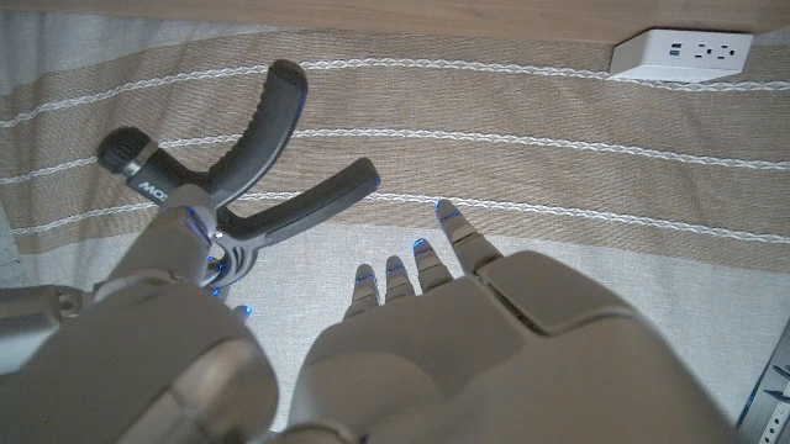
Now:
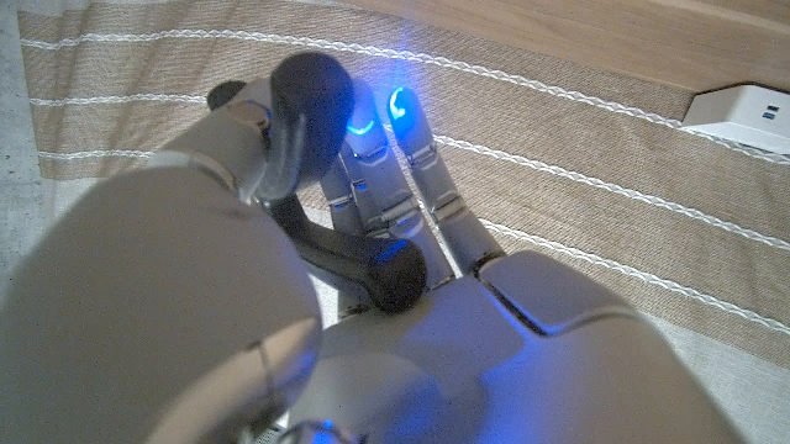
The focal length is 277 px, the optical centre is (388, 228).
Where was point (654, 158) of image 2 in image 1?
[592, 109]
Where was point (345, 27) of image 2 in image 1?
[292, 48]
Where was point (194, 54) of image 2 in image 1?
[153, 103]
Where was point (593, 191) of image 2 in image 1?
[545, 150]
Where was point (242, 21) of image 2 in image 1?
[194, 62]
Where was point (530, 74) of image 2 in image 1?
[469, 57]
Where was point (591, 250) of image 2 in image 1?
[555, 204]
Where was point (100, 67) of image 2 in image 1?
[61, 134]
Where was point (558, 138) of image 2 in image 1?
[506, 110]
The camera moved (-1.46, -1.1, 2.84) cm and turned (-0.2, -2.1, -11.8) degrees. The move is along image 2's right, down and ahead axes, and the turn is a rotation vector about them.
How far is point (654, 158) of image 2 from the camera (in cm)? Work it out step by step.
Match in image 1: (592, 109)
Lens distortion: small, but non-square pixels can throw off triangulation
Depth ≈ 39.5 cm
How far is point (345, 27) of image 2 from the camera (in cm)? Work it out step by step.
Match in image 1: (292, 48)
Lens distortion: small, but non-square pixels can throw off triangulation
Depth ≈ 44.3 cm
